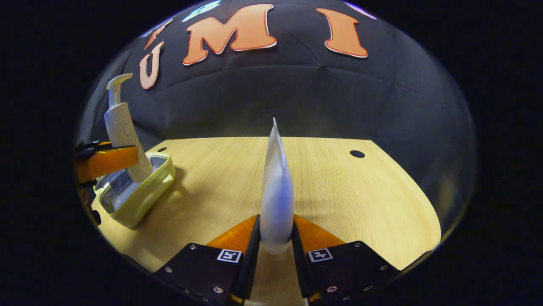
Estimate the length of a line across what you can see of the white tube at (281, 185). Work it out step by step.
Actual size ≈ 2.3 cm
Endpoints: (262, 185), (292, 185)
Size in pixels = 292 - 262 = 30 px
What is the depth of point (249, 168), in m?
0.347
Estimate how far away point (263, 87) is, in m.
0.373
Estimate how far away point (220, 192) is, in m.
0.269
